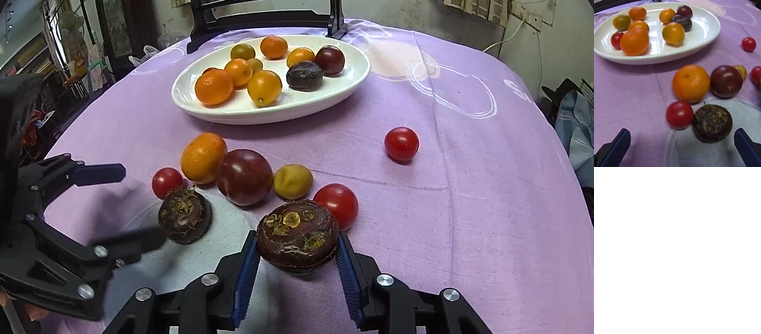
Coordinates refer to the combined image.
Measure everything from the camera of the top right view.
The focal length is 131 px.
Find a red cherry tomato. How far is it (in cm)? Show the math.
Pixel: (679, 115)
Edge pixels: (679, 100), (679, 129)
Apparent size = 129 − 100 = 29 px
Physical size ≈ 2.9 cm
Depth = focal length × physical size / apparent size = 131 × 2.9 / 29 = 13.1 cm
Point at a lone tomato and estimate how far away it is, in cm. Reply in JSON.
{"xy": [748, 44], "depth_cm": 21.5}
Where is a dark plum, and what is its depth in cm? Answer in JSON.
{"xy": [726, 81], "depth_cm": 14.1}
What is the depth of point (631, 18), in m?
0.258
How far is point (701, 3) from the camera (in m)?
0.348
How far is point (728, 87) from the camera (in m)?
0.143
